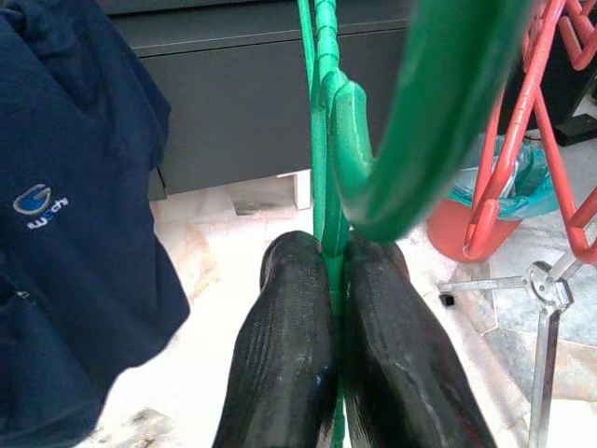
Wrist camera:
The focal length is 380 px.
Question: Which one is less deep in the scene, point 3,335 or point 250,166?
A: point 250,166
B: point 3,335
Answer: B: point 3,335

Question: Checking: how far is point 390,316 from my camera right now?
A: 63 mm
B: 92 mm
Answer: A: 63 mm

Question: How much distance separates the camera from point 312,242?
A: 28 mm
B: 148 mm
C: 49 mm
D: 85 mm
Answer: D: 85 mm

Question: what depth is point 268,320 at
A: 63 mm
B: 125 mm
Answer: A: 63 mm

